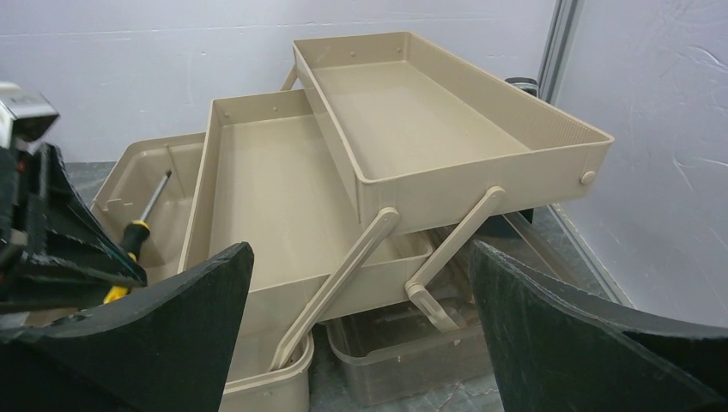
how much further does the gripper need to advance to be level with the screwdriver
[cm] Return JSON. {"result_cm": 11.4}
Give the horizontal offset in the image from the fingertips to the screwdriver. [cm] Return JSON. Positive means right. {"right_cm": -20.3}
